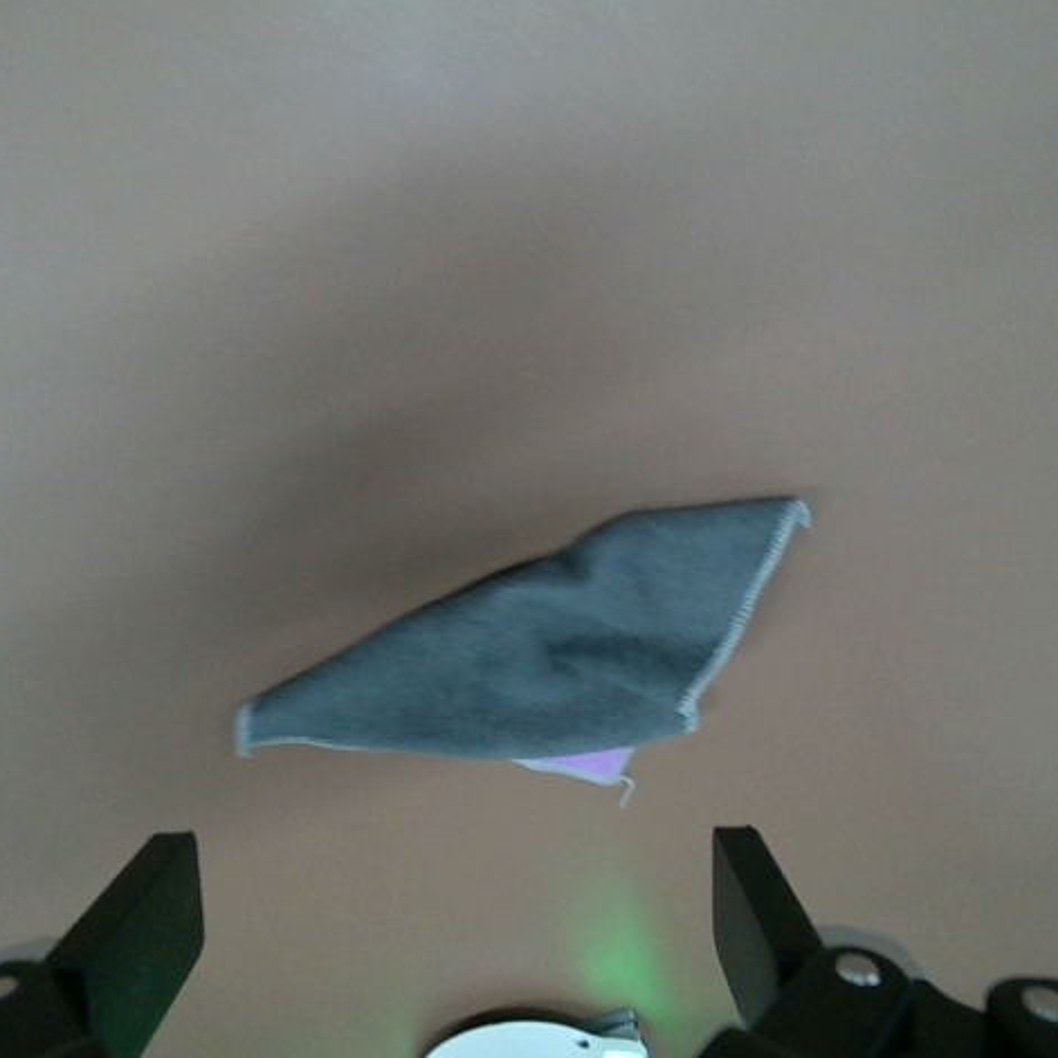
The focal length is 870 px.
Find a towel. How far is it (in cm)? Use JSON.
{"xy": [585, 652], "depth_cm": 44.2}
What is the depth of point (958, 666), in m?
0.47
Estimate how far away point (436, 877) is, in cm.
52.9
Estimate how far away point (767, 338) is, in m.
0.38
